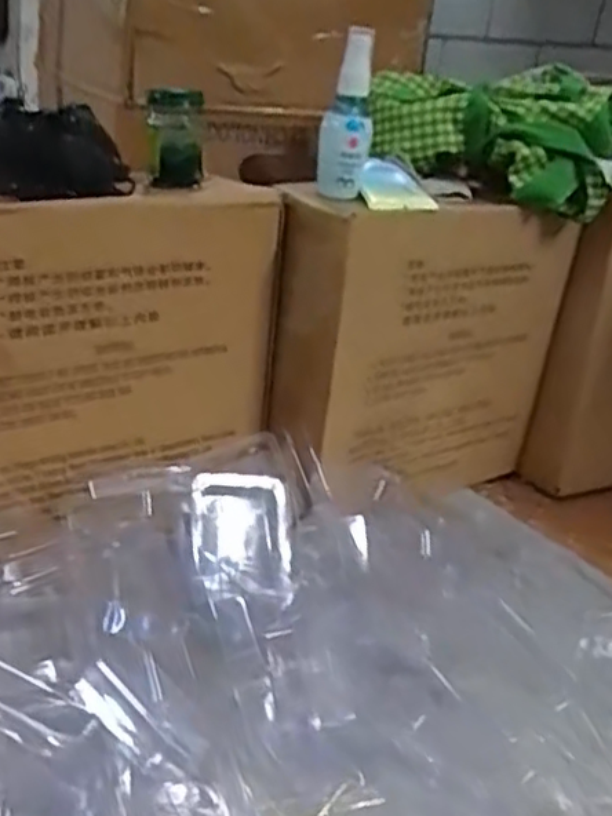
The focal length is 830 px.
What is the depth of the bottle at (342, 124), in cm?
60.9
